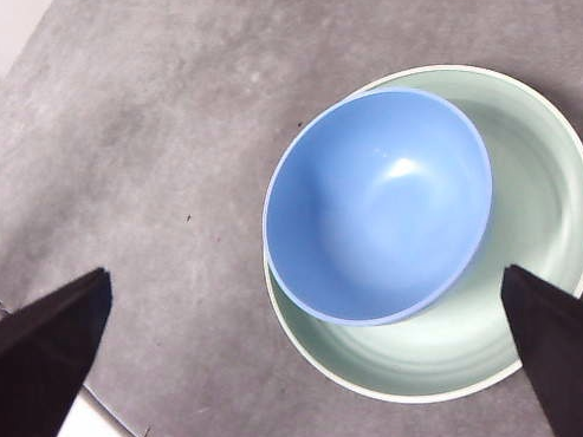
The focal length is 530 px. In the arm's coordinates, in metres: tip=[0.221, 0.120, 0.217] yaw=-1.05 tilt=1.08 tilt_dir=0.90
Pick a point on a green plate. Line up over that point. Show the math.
Green plate: at (539, 193)
Going straight down, the gripper lands at: (532, 406)
Gap right in the picture ≈ 0.030 m
Gap up in the picture ≈ 0.106 m
Picture right, in the arm's axes = (cos(yaw), sin(yaw)) = (cos(-1.05), sin(-1.05)) = (0.498, -0.867)
Picture up, in the arm's axes = (-sin(yaw), cos(yaw)) = (0.867, 0.498)
Move = gap right × picture right + gap up × picture up = 0.030 × (0.498, -0.867) + 0.106 × (0.867, 0.498) = (0.107, 0.027) m
New position = tip + move = (0.221, 0.120) + (0.107, 0.027) = (0.328, 0.147) m
Distance to move = √(0.107² + 0.027²) = 0.110 m
Lined up to begin with (within 0.02 m)? 0.110 ≥ 0.02, so no
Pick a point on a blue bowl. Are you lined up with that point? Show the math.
Blue bowl: at (379, 204)
Going straight down, the gripper lands at: (532, 406)
Gap right in the picture ≈ -0.065 m
Gap up in the picture ≈ 0.122 m
Picture right, in the arm's axes = (cos(yaw), sin(yaw)) = (cos(-1.05), sin(-1.05)) = (0.498, -0.867)
Picture up, in the arm's axes = (-sin(yaw), cos(yaw)) = (0.867, 0.498)
Move = gap right × picture right + gap up × picture up = -0.065 × (0.498, -0.867) + 0.122 × (0.867, 0.498) = (0.073, 0.117) m
New position = tip + move = (0.221, 0.120) + (0.073, 0.117) = (0.294, 0.237) m
Distance to move = √(0.073² + 0.117²) = 0.138 m
Lined up (within 0.02 m)? 0.138 ≥ 0.02, so no
